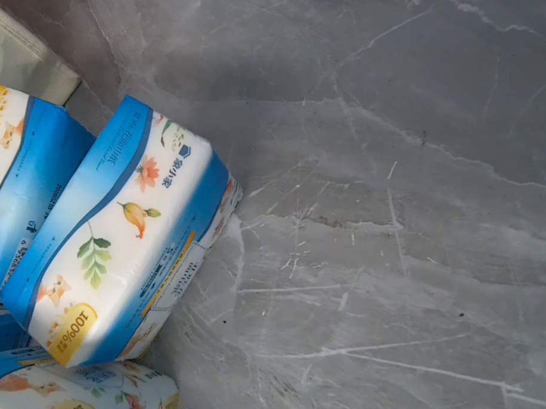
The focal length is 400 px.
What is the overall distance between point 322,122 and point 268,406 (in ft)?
0.581

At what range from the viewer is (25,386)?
0.522ft

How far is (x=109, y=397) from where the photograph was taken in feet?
0.606

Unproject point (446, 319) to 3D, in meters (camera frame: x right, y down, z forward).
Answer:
(0.094, 0.062, 0.262)

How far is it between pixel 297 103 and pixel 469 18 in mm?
114

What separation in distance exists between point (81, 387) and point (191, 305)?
0.103 meters

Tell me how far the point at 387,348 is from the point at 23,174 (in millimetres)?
234

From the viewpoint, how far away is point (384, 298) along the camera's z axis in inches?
10.47

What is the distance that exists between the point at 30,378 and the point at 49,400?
0.069ft

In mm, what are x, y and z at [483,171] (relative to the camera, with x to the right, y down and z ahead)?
(118, -18, 278)

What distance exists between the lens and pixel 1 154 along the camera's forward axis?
0.210 meters

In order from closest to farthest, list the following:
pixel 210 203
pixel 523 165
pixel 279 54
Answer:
pixel 210 203, pixel 523 165, pixel 279 54

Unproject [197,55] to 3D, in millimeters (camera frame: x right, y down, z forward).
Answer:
(-61, -110, 313)

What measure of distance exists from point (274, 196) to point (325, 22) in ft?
0.405

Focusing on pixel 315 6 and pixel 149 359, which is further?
pixel 315 6

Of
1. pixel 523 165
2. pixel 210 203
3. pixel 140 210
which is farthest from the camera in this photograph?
pixel 523 165

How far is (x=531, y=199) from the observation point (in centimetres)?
27.2

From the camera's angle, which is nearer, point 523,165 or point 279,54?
point 523,165

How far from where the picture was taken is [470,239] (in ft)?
0.885

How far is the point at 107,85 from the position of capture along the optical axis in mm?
315

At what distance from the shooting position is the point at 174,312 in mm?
273

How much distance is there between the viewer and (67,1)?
338 millimetres

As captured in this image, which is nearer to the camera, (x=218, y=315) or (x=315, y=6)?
(x=218, y=315)
